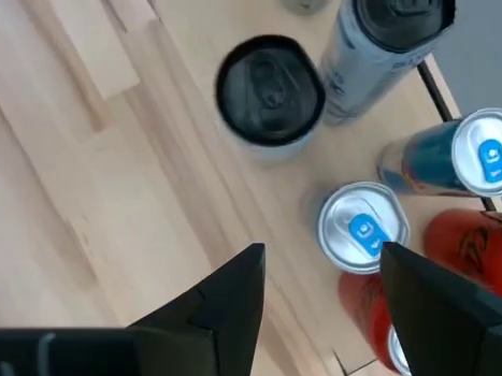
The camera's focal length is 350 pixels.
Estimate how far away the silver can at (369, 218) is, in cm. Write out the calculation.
Real size ≈ 5.1 cm
Edges: (329, 257), (394, 195)
Size in pixels = √((394 − 329)² + (257 − 195)²) = 90 px
Depth = focal length × real size ÷ size in pixels = 350 × 5.1 ÷ 90 = 19.8 cm
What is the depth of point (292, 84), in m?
0.17
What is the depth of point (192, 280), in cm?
36.5
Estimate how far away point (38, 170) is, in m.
0.35
